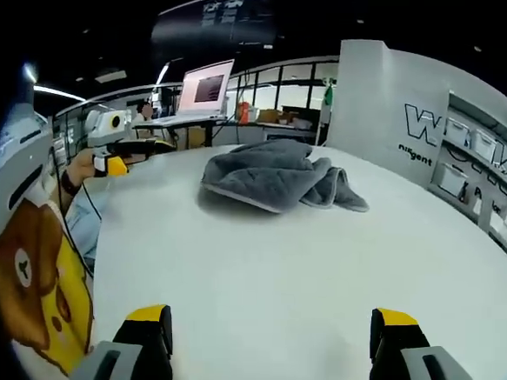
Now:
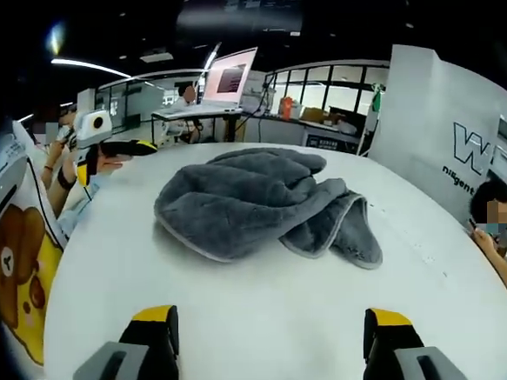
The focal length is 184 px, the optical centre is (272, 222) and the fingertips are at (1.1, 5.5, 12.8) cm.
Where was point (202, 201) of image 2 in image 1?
[254, 172]
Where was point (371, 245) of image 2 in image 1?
[359, 198]
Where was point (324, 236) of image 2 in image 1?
[328, 193]
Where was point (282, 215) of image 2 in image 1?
[311, 175]
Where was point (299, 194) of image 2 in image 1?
[310, 166]
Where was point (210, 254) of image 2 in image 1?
[269, 207]
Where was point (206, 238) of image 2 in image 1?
[266, 196]
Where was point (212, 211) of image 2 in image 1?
[266, 177]
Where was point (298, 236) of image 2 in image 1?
[312, 196]
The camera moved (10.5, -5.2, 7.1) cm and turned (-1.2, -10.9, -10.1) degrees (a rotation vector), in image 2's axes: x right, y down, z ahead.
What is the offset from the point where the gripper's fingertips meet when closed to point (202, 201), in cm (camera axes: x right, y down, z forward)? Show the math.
Same point in image 1: (254, 172)
Lens distortion: small
With the camera's turn undone = (254, 172) rotated by (1.2, 10.9, 10.1) degrees = (298, 168)
Parallax in x = 298 - 202 = 96 px
Pixels from centre = 298 - 272 = 26 px
Depth = (focal length * move right - pixels from centre * move ahead) / parallax = (184 * 10.5 - 26 * 7.1) / 96 = (1932 - 184.6) / 96 = 1747.4 / 96 = 18.2 cm
Right of the camera: about -7.3 cm
Down from the camera: about -2.2 cm
From the fingertips = (right, down, depth) - fingertips = (-7.3, -2.2, 18.2) - (1.1, 5.5, 12.8) = (-8.4, -7.7, 5.4) cm
Is that point where the fingertips would close? no
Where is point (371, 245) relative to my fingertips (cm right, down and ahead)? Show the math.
Same point in image 1: (359, 198)
Lens distortion: significant, but it mostly cancels in the depth
With the camera's turn undone = (359, 198) rotated by (1.2, 10.9, 10.1) degrees = (411, 212)
Parallax in x = 411 - 371 = 40 px
Pixels from centre = 411 - 272 = 139 px
Depth = (focal length * move right - pixels from centre * move ahead) / parallax = (184 * 10.5 - 139 * 7.1) / 40 = (1932 - 986.9) / 40 = 945.1 / 40 = 23.6 cm
Right of the camera: about 14.4 cm
Down from the camera: about 3.4 cm
From the fingertips = (right, down, depth) - fingertips = (14.4, 3.4, 23.6) - (1.1, 5.5, 12.8) = (13.3, -2.1, 10.8) cm
Is that point where the fingertips would close? no
